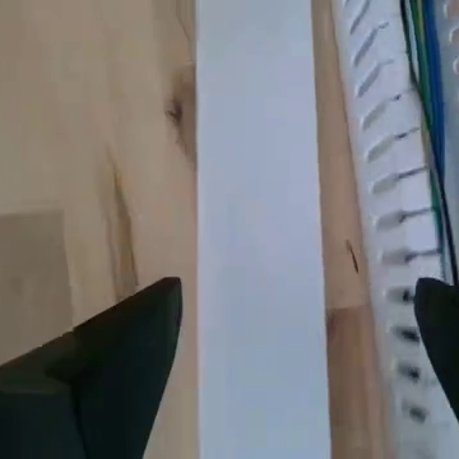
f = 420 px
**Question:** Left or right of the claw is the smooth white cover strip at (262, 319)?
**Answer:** Left, no doubt.

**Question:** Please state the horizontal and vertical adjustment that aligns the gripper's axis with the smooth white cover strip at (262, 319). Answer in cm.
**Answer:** Move 1.2 cm to the left and 3.7 cm down.

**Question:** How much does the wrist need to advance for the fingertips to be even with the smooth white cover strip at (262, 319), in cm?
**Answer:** Estimated 4.8 cm.

